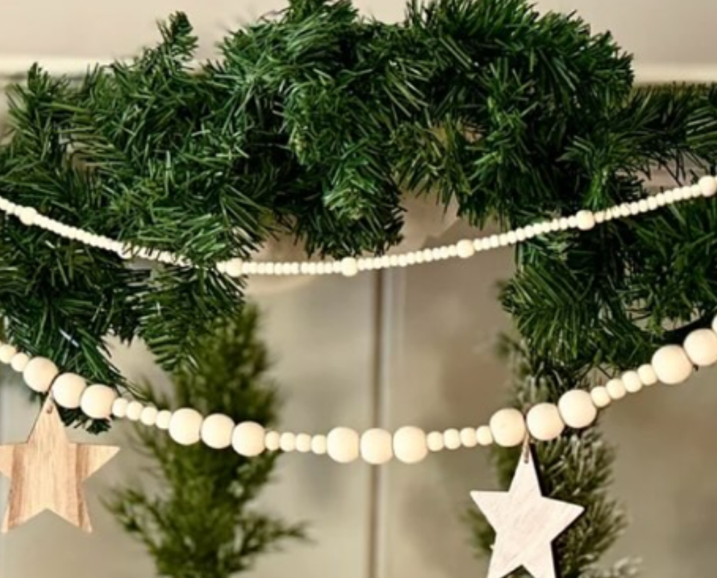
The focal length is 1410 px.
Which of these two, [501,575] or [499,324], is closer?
[501,575]

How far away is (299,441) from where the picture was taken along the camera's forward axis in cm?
73

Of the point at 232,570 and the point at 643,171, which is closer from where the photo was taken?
the point at 643,171

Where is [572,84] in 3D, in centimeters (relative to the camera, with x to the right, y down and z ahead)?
(11, -10, 70)

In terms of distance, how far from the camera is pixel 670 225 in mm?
690

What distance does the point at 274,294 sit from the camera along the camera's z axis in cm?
93

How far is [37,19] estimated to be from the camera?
37.9 inches

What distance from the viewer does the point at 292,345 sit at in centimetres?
93

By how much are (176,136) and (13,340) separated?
15 centimetres

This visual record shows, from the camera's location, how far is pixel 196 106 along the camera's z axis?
0.72 m

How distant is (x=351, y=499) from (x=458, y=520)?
7 centimetres

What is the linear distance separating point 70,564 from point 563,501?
0.37 meters

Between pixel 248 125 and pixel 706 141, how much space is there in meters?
0.23

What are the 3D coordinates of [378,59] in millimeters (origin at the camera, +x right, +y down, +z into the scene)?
(10, -114, 698)

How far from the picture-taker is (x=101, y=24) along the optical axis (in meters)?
0.96

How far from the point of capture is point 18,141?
0.78 m

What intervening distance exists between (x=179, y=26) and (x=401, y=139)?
137mm

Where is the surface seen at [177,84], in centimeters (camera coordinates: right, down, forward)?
(-9, -11, 72)

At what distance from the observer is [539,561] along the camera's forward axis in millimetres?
719

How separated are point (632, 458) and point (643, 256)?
236mm

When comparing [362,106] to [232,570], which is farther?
[232,570]
